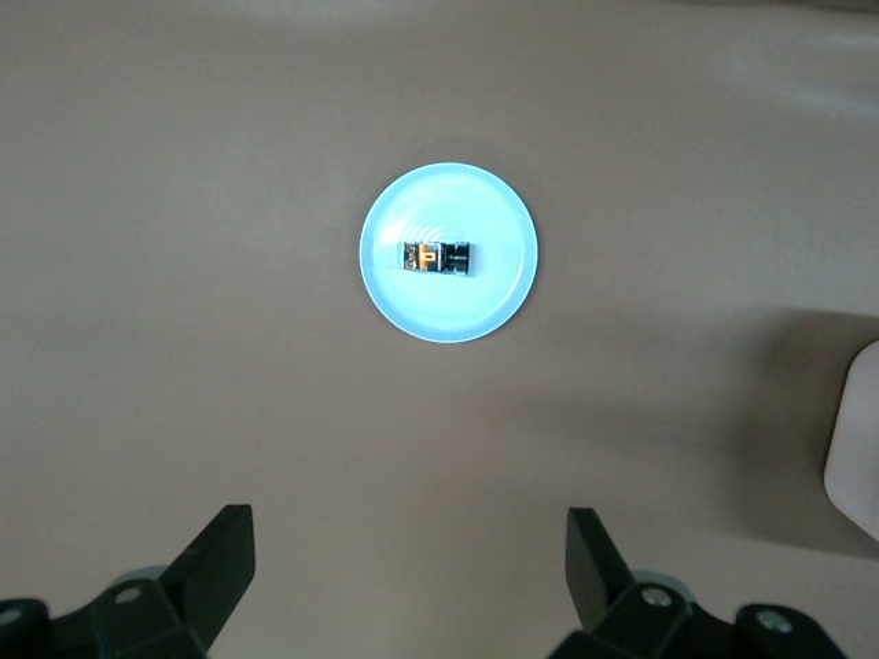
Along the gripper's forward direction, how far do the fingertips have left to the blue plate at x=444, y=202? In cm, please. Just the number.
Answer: 41.3
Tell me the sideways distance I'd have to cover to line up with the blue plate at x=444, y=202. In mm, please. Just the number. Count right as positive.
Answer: 10
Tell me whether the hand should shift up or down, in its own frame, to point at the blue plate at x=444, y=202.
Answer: up
